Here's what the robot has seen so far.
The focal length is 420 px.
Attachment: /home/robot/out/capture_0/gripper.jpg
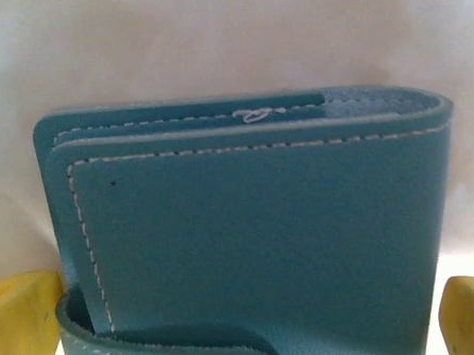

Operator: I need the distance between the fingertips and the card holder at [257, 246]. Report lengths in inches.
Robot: 1.0 inches
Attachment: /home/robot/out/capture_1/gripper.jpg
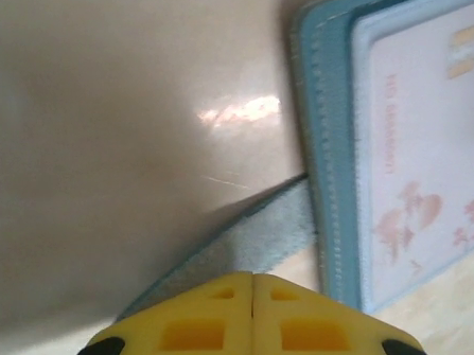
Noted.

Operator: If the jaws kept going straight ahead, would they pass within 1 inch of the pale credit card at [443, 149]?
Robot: No
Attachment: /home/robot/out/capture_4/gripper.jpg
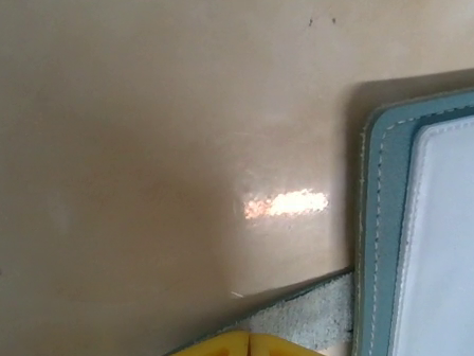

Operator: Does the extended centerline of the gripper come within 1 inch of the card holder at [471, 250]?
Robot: No
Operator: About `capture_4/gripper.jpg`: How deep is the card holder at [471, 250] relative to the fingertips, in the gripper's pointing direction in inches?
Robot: 0.8 inches
